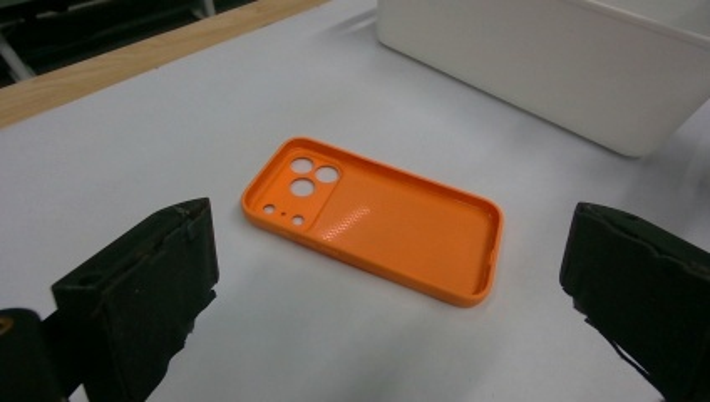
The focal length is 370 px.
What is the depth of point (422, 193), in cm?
24.5
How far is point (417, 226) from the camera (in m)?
0.228
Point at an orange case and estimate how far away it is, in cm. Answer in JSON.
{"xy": [411, 230], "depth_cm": 22.6}
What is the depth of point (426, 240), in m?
0.222
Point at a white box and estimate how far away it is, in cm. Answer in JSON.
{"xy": [598, 62], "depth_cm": 25.1}
